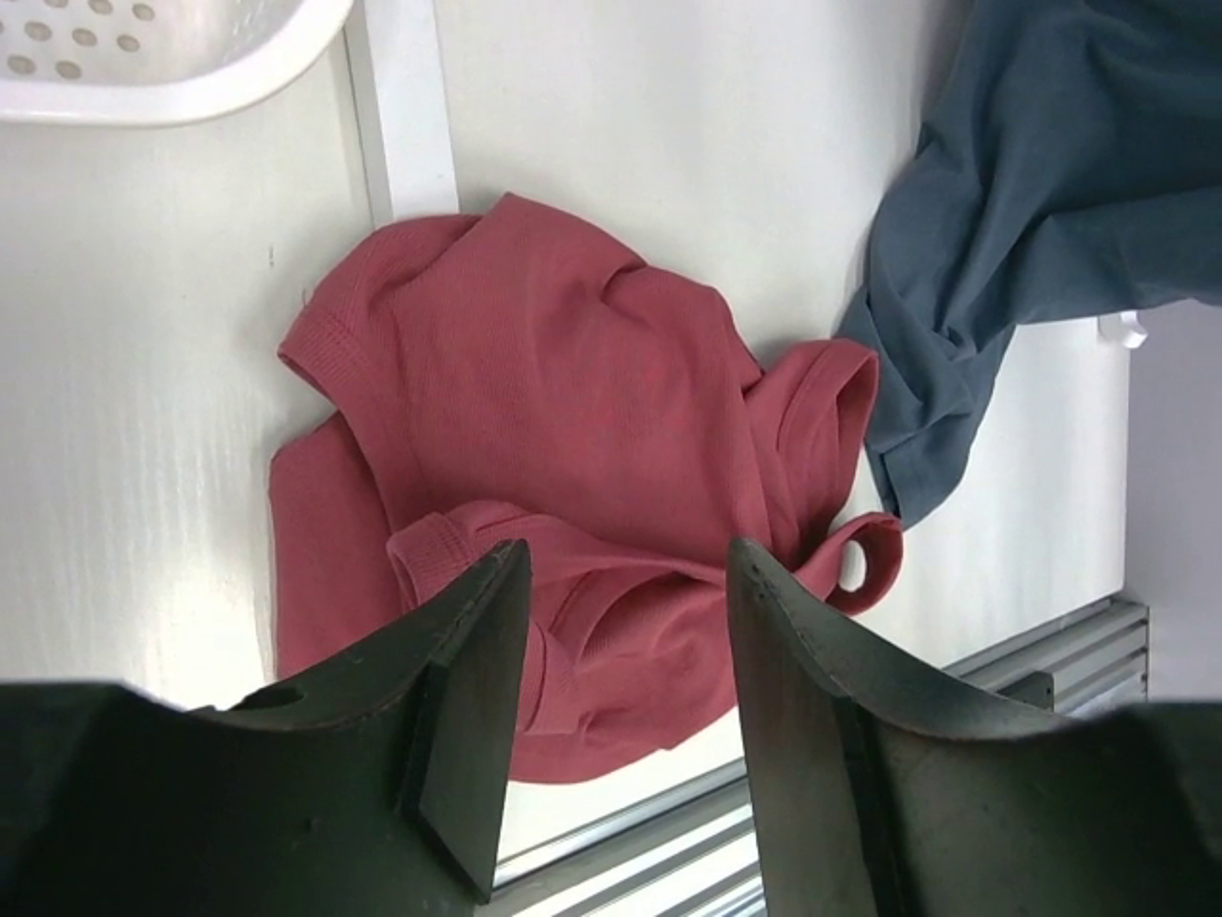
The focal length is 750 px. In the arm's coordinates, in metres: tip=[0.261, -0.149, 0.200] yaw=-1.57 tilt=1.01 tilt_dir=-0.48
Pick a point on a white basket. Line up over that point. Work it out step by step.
White basket: at (83, 62)
Where the gripper would land: (424, 513)
Offset right in the picture: about -0.090 m
Offset up in the picture: about 0.146 m
Picture right, in the arm's axes = (cos(yaw), sin(yaw)) = (cos(-1.57), sin(-1.57)) = (0.001, -1.000)
Picture up, in the arm's axes = (-sin(yaw), cos(yaw)) = (1.000, 0.001)
Move = offset right * picture right + offset up * picture up = -0.090 * (0.001, -1.000) + 0.146 * (1.000, 0.001) = (0.146, 0.090) m
New position = tip + move = (0.261, -0.149) + (0.146, 0.090) = (0.407, -0.059) m
Length of the move = sqrt(0.146^2 + 0.090^2) = 0.172 m
Lined up to begin with (within 0.02 m)? 0.172 >= 0.02, so no
